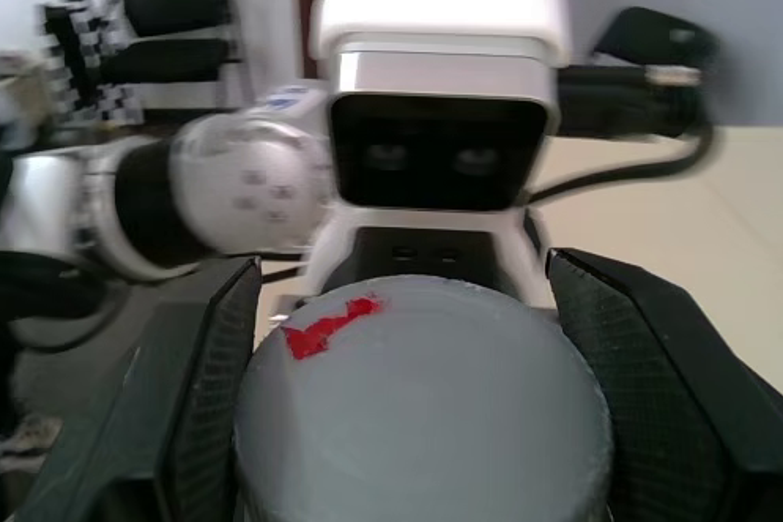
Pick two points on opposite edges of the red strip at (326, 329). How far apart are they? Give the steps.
True size ≈ 1.4 cm
Edges: (289, 344), (382, 308)
Apparent size = √((382 − 289)² + (344 − 308)²) = 100 px
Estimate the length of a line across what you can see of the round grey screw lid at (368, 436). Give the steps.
True size ≈ 4.5 cm
Edges: (237, 435), (610, 438)
Apparent size = √((610 − 237)² + (438 − 435)²) = 373 px
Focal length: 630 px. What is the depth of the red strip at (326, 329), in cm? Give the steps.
Distance = focal length × true size / apparent size = 630 × 1.4 / 100 = 8.8 cm
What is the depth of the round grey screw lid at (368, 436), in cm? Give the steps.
Distance = focal length × true size / apparent size = 630 × 4.5 / 373 = 7.6 cm
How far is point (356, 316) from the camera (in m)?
0.090
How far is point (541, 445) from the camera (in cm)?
7.3
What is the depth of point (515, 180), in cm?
14.1
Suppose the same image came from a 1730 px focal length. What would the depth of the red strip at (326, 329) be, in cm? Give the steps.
Distance = focal length × true size / apparent size = 1730 × 1.4 / 100 = 24.2 cm
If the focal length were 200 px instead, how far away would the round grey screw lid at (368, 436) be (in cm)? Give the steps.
Distance = focal length × true size / apparent size = 200 × 4.5 / 373 = 2.4 cm
